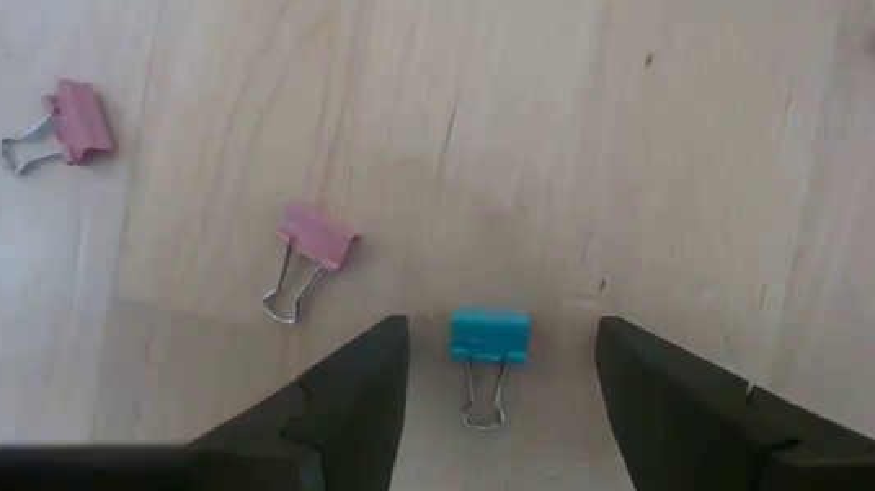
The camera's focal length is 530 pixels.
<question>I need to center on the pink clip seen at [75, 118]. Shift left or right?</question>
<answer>Should be left.</answer>
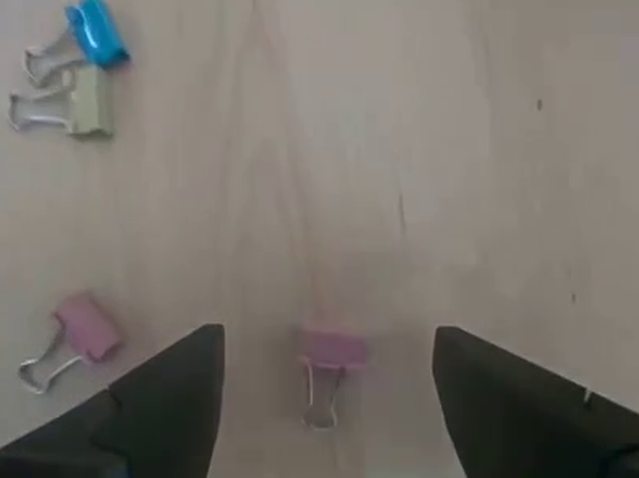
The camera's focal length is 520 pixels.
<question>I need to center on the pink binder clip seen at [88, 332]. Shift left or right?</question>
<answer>Should be left.</answer>
